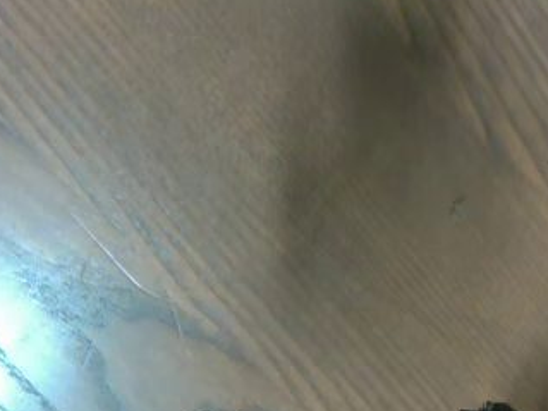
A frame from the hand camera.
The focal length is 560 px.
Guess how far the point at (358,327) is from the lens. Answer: 29.8 cm.
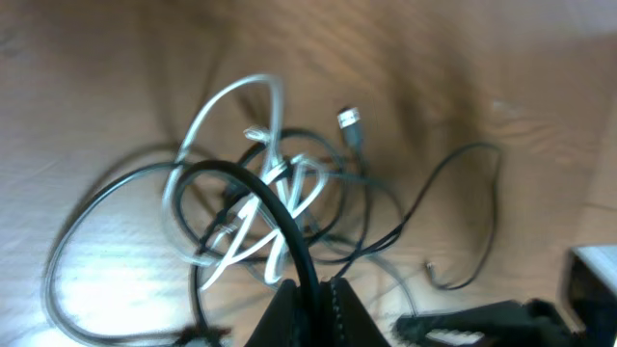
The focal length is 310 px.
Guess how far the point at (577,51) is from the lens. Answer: 52.4 cm.
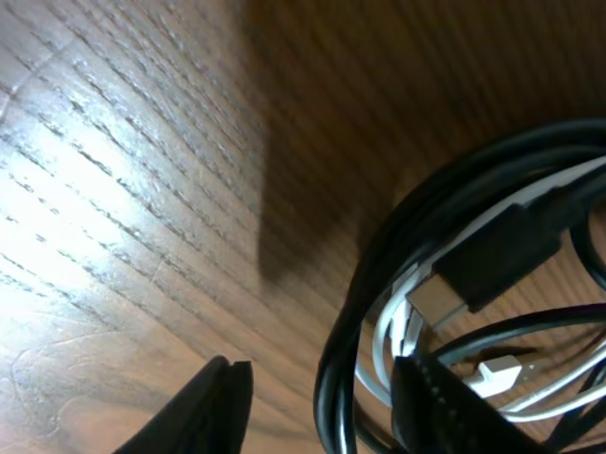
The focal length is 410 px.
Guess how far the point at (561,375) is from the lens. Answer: 15.6 cm.
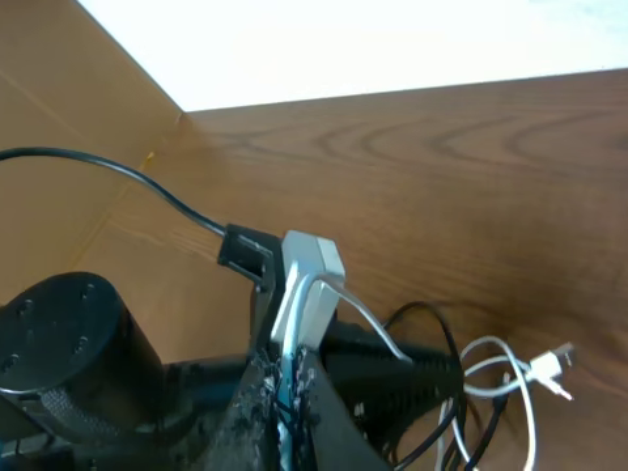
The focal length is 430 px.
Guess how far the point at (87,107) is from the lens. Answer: 87.5 cm.
